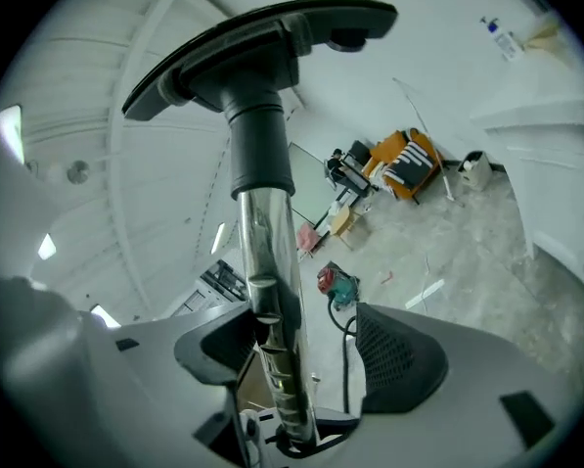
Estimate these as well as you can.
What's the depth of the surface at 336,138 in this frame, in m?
3.335

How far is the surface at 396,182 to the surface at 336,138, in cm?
275.7

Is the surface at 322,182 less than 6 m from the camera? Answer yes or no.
Yes

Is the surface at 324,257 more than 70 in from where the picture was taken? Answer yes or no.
Yes

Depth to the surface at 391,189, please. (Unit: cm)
149.0

